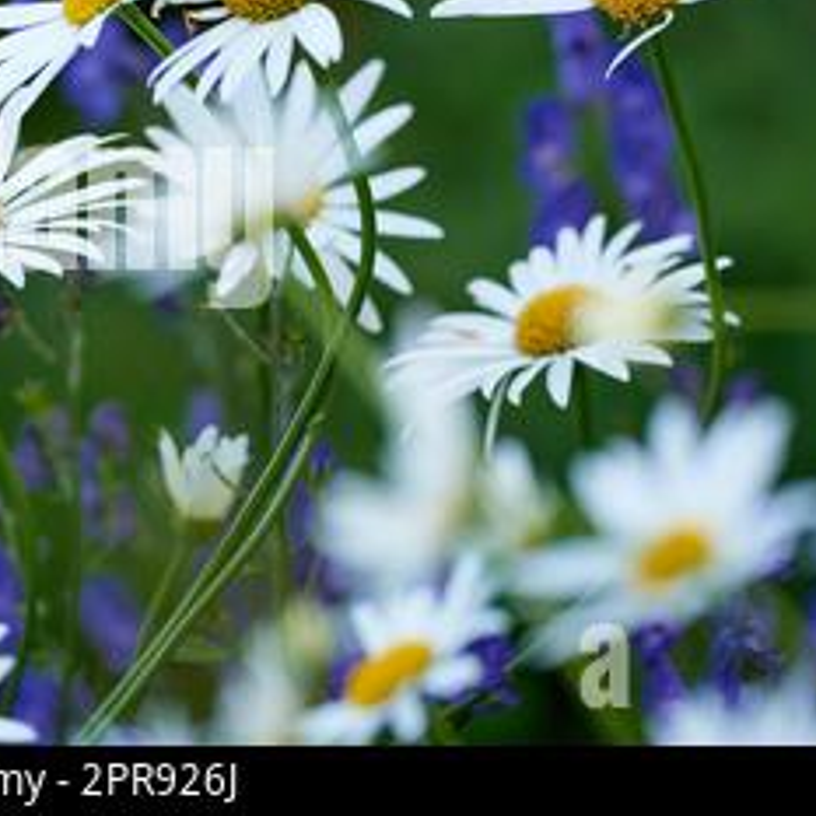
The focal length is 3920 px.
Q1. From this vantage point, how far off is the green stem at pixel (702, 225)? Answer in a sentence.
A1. The range from the camera to the green stem at pixel (702, 225) is 562 millimetres.

